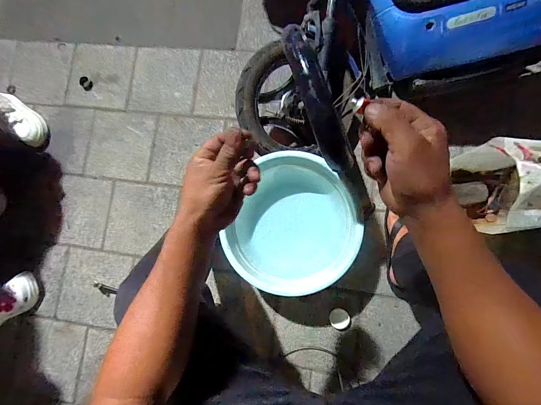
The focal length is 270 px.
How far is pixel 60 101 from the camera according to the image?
1006mm

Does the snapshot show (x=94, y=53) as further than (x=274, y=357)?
Yes

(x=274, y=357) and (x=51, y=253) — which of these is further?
(x=51, y=253)

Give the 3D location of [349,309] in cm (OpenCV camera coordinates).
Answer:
(23.8, 32.1, 81.5)

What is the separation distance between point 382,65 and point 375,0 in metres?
0.146

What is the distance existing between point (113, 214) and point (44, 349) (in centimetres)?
49.8

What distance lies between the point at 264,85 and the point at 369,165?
0.706m

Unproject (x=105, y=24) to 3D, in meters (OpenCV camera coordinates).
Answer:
(-0.677, -0.730, 1.114)

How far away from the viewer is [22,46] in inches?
42.76

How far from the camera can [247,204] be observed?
78.3 cm

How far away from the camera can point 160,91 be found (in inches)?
37.67

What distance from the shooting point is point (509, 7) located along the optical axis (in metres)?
0.578

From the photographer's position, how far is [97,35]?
110.9 centimetres

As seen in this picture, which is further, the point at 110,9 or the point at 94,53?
the point at 110,9

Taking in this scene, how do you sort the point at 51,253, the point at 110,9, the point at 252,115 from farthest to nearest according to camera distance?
the point at 110,9
the point at 51,253
the point at 252,115

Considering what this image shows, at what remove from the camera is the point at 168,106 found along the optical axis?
3.111 feet

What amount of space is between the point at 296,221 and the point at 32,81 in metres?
1.118

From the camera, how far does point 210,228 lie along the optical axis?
356 mm

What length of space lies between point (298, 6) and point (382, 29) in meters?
0.338

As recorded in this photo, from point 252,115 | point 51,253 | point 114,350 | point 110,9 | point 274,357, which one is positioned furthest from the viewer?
point 110,9

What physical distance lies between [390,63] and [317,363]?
87.3cm

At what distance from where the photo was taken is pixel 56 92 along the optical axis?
1.010 meters

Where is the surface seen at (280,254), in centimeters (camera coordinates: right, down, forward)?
(3.2, 16.4, 86.3)
